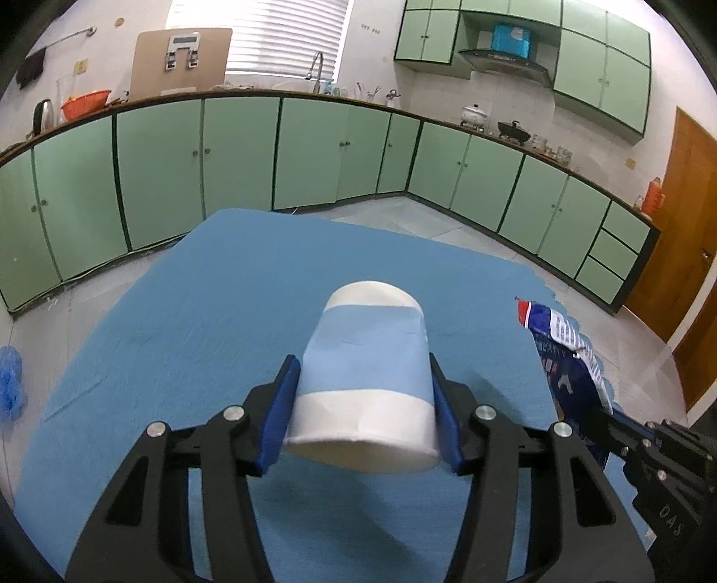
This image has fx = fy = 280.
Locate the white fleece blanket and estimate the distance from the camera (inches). I can't spot any white fleece blanket.
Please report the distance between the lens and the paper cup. 3.4 inches
